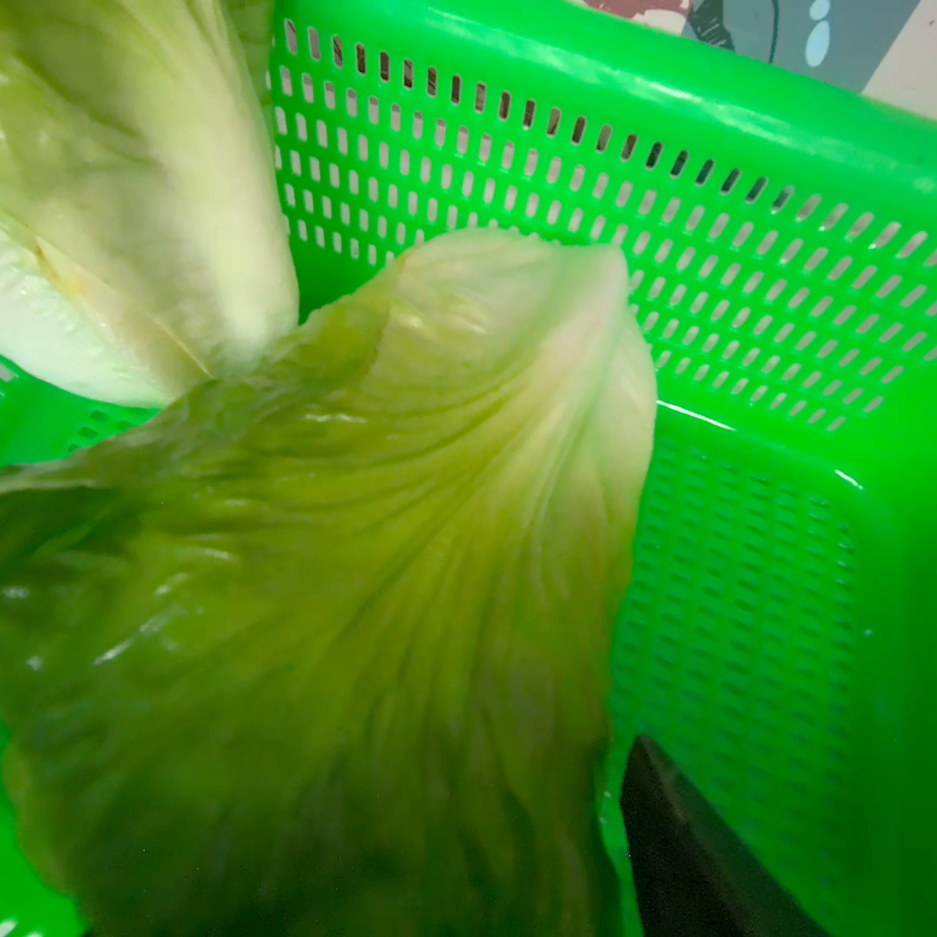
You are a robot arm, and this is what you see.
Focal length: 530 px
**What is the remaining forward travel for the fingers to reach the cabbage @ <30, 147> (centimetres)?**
Approximately 5.3 cm

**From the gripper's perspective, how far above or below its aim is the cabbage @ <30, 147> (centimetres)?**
Up 9.3 cm

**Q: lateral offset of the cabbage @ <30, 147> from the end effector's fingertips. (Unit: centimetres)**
Left 8.3 cm

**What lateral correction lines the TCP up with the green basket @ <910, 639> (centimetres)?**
Right 15.4 cm

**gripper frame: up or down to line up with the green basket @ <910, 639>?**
Down

